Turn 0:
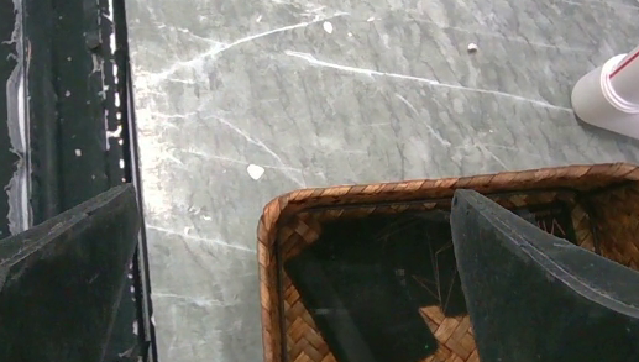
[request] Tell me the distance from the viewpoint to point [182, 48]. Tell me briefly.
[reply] The z-distance from the camera to point [182, 48] is 34.9 centimeters.
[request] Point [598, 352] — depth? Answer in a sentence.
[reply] Seen from the camera, point [598, 352] lies at a depth of 7.6 centimeters.
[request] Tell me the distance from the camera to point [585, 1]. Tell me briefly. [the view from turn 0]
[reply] The z-distance from the camera to point [585, 1] is 34.7 centimeters.
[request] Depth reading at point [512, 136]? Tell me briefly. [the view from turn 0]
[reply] The range from the camera to point [512, 136] is 33.4 centimeters.
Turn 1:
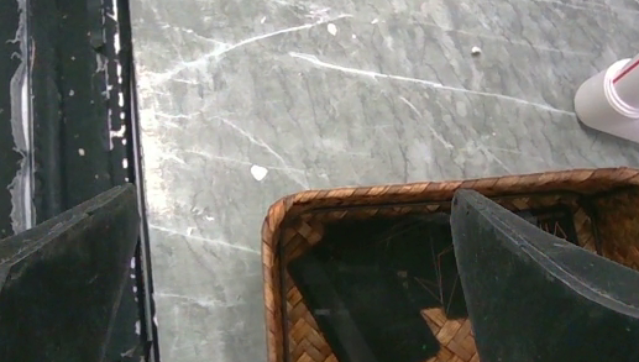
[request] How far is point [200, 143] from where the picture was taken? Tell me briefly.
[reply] The camera is separated from point [200, 143] by 33.9 centimeters.
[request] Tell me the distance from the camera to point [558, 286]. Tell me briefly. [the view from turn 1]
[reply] From the lens, point [558, 286] is about 8.7 centimeters away.
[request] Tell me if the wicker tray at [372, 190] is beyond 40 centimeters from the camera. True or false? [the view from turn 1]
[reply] False
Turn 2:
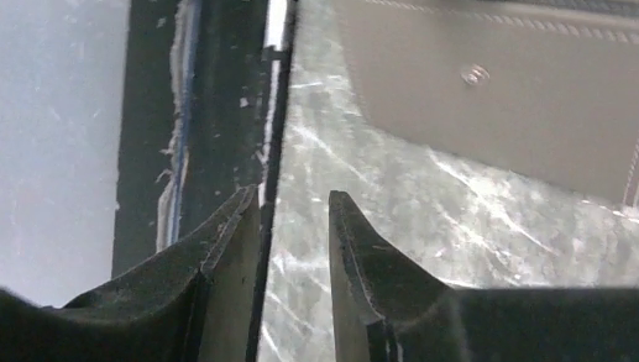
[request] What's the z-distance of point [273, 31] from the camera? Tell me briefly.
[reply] The scene depth at point [273, 31] is 26.8 centimeters.
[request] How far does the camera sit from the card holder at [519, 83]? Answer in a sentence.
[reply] Along the camera's viewing axis, the card holder at [519, 83] is 18.2 centimeters out.
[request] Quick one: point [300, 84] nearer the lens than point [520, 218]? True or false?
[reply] False
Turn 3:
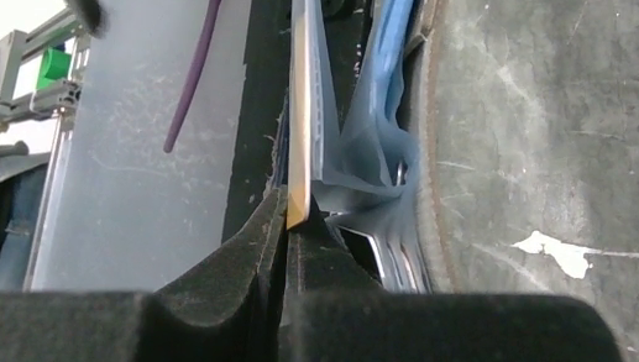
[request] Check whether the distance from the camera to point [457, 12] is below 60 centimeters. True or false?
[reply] True
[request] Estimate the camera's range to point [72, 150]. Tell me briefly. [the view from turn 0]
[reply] Along the camera's viewing axis, point [72, 150] is 33.8 centimeters out.
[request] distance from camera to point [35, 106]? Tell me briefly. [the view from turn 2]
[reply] The distance from the camera to point [35, 106] is 39.1 centimeters.
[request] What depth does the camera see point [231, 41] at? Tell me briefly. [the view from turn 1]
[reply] The camera is separated from point [231, 41] by 35.0 centimeters.
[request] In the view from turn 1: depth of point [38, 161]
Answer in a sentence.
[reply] Seen from the camera, point [38, 161] lies at a depth of 33.6 centimeters.
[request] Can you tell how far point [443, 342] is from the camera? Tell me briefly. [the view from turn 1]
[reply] Point [443, 342] lies at roughly 31.5 centimeters from the camera.
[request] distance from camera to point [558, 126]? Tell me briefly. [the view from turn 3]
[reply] The depth of point [558, 126] is 24.4 centimeters.
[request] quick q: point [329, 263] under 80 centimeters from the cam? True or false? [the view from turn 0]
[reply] True
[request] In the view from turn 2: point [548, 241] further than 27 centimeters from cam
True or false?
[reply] False
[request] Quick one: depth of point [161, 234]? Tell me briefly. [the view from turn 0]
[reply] Point [161, 234] appears at a camera distance of 33.0 centimeters.
